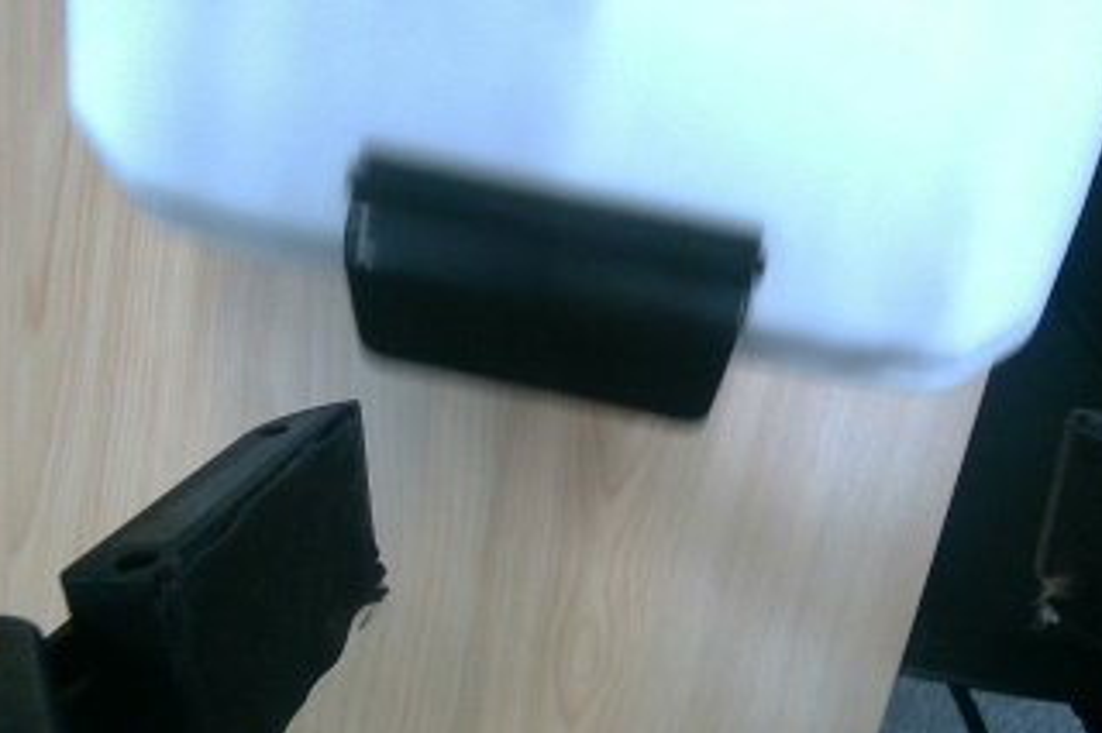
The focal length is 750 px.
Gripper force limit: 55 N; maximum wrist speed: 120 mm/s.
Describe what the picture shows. A blurry close-up shows a white, rounded-corner object with a black clip-like piece on its edge above a light wooden table, with dark gripper fingers at the sides.
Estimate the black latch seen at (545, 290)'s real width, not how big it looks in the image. Roughly 3.5 cm.
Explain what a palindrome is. A palindrome is a word or phrase that reads the same forwards and backwards, such as "level".
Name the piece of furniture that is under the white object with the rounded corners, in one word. Table
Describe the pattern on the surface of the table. The table has a light wood-grain pattern with fine, streaky lines.
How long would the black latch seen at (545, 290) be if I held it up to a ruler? 6.8 cm.
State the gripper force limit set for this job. 55 N
